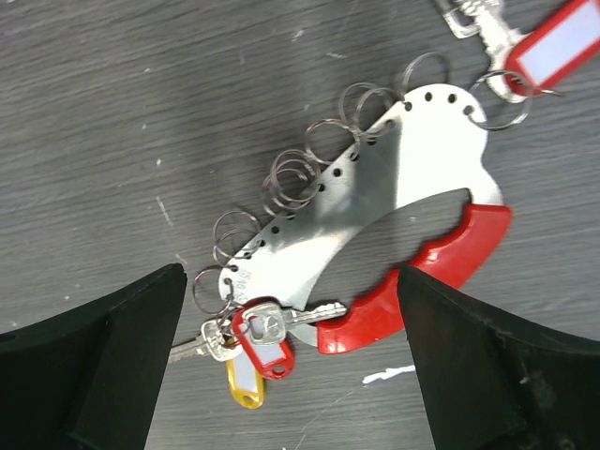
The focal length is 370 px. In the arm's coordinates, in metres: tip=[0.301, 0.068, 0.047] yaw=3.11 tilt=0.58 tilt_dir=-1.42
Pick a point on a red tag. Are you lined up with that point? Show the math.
Red tag: at (567, 39)
Spot straight below the gripper: (298, 244)
Error right in the image ~ 0.103 m
Error up in the image ~ 0.088 m
Image right, in the arm's axes = (cos(yaw), sin(yaw)) = (cos(3.11), sin(3.11)) = (-1.000, 0.032)
Image up, in the arm's axes = (-sin(yaw), cos(yaw)) = (-0.032, -1.000)
Move = error right * image right + error up * image up = 0.103 * (-1.000, 0.032) + 0.088 * (-0.032, -1.000) = (-0.106, -0.085) m
Target = tip + move = (0.301, 0.068) + (-0.106, -0.085) = (0.195, -0.017) m
Length of the move = sqrt((-0.106)**2 + (-0.085)**2) = 0.136 m
Lined up (within 0.02 m)? 0.136 >= 0.02, so no
